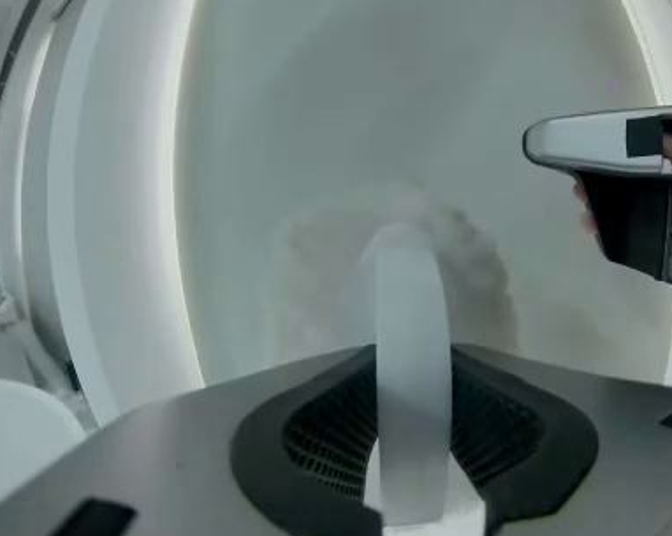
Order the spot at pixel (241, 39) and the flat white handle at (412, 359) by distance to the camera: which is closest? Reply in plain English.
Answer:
Should be the flat white handle at (412, 359).
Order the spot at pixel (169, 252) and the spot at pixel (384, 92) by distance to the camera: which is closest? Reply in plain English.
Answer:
Should be the spot at pixel (384, 92).
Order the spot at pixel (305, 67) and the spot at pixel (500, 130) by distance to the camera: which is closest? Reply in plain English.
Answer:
Should be the spot at pixel (500, 130).
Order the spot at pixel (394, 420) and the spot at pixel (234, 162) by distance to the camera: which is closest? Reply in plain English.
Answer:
Should be the spot at pixel (394, 420).
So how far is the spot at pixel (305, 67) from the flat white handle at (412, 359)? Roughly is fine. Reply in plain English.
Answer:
That's roughly 373 millimeters.
